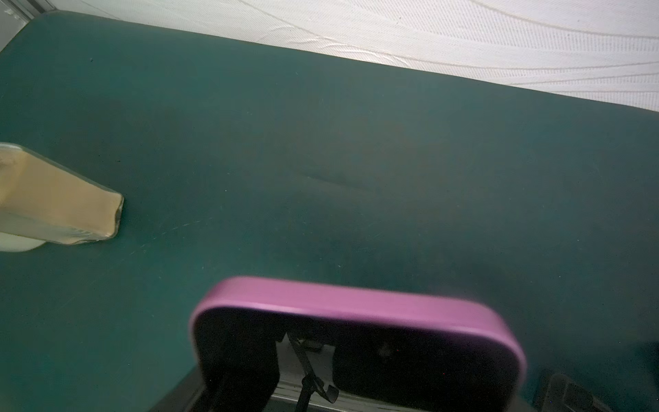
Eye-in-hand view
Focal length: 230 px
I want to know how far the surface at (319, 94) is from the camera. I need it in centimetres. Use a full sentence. Seen from the camera, the surface at (319, 94) lies at a depth of 27.4cm.
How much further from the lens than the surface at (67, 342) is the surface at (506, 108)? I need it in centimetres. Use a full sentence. The distance from the camera to the surface at (506, 108) exceeds that to the surface at (67, 342) by 9.1cm.
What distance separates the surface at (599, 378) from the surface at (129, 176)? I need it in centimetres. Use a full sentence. The direct distance between the surface at (599, 378) and the surface at (129, 176) works out to 43.8cm.
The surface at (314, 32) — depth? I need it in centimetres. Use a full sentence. The z-distance from the camera to the surface at (314, 32) is 29.2cm.
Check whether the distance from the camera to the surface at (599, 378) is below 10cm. No.
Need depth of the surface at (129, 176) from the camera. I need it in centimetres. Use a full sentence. The surface at (129, 176) is at a depth of 23.1cm.
